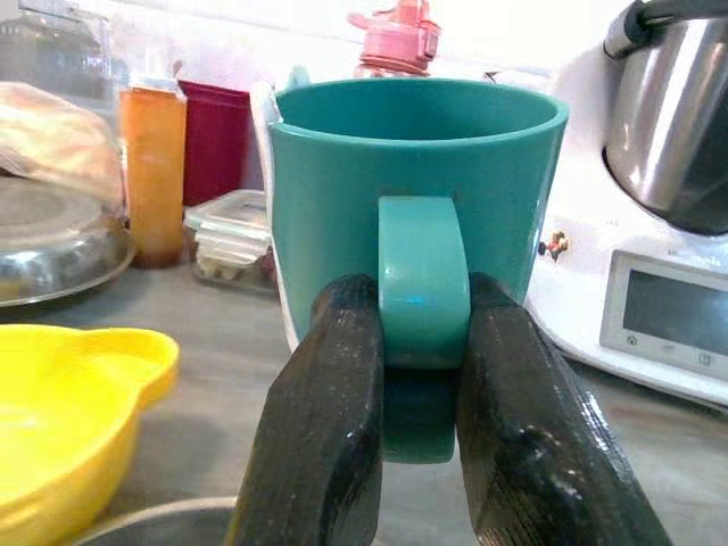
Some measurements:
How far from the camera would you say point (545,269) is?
~38.3 cm
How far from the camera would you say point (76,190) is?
~40.1 cm
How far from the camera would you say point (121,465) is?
~16.2 cm
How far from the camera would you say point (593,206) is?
~40.6 cm
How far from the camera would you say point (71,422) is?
~20.9 cm
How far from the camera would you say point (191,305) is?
~37.9 cm
